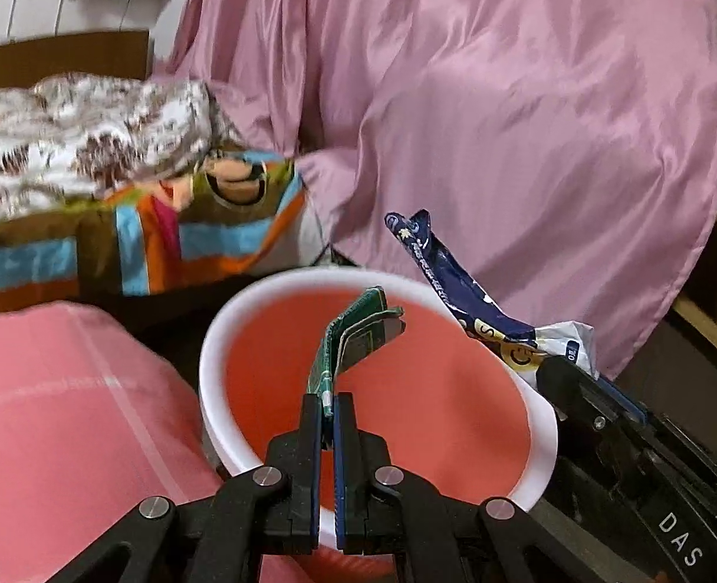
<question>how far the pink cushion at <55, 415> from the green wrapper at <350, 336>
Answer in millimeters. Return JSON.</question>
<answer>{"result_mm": 156}</answer>
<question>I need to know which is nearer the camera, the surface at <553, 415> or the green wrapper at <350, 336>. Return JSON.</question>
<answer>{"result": "green wrapper at <350, 336>"}</answer>
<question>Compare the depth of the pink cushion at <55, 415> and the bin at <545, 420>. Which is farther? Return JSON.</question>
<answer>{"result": "bin"}</answer>
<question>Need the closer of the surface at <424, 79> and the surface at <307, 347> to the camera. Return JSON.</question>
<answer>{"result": "surface at <307, 347>"}</answer>
